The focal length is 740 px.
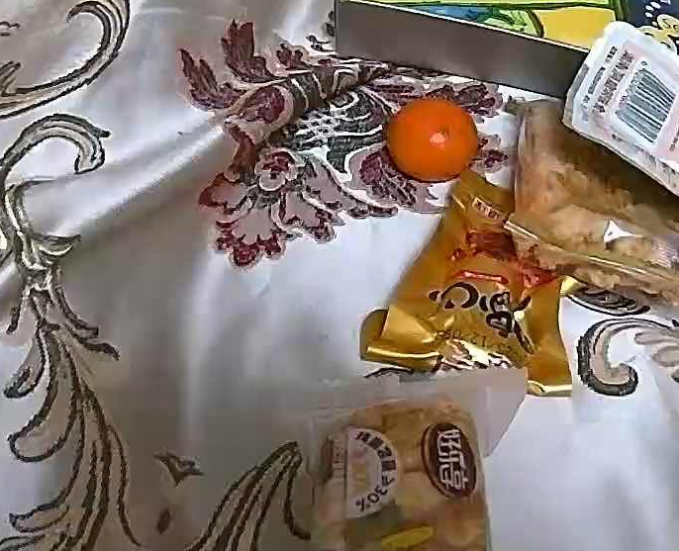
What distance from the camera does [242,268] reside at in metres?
0.242

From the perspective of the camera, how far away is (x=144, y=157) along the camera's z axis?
0.230 meters

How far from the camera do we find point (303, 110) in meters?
0.278

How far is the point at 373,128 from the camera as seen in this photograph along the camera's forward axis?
0.955 ft

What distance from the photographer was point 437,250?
0.242 meters

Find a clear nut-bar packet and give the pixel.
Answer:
[399,536]

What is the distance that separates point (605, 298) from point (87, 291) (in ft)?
0.543

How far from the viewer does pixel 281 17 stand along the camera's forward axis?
32.8cm

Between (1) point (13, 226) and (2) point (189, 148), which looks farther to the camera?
(2) point (189, 148)

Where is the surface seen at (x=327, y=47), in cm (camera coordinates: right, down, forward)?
(-0.7, -10.6, 32.9)

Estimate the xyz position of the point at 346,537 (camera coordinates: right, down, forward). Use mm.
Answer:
(1, 50, 134)

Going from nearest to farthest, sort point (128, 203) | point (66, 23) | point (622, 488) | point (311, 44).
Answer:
point (622, 488) → point (128, 203) → point (66, 23) → point (311, 44)

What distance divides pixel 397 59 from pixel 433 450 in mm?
220

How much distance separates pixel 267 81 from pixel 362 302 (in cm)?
11.4

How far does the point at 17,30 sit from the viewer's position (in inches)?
10.07

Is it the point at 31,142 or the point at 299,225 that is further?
the point at 299,225

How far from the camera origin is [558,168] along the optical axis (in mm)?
255

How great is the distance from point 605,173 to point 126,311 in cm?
17.0
